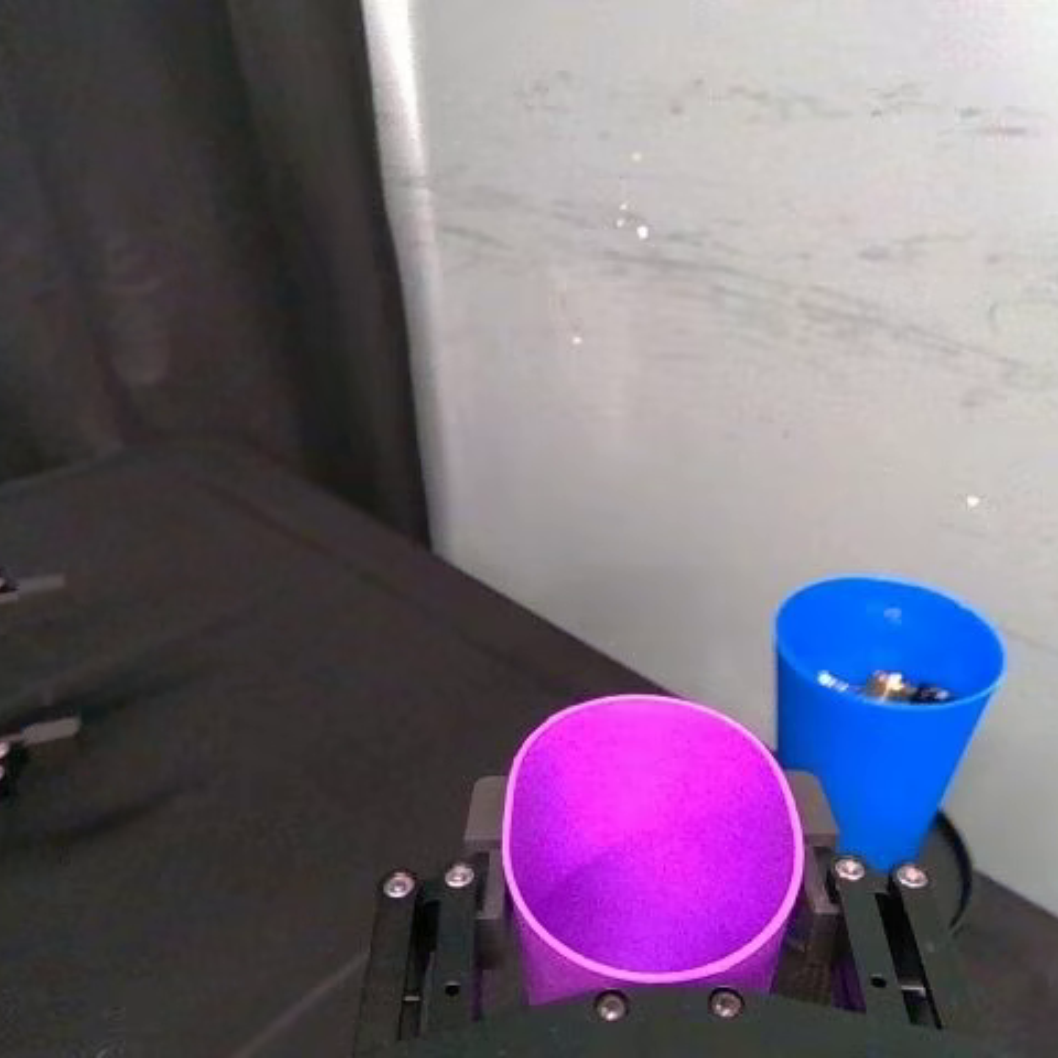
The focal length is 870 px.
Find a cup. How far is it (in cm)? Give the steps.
Pixel: (884, 759)
Endpoints: (778, 668), (962, 755)
Size in pixels = sqrt((962 - 778)^2 + (755 - 668)^2) = 204 px
Physical size ≈ 5.3 cm
Distance = focal length * physical size / size in pixels = 870 * 5.3 / 204 = 22.6 cm
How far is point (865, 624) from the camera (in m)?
0.27
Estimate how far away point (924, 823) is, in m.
0.25
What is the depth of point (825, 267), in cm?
62.2
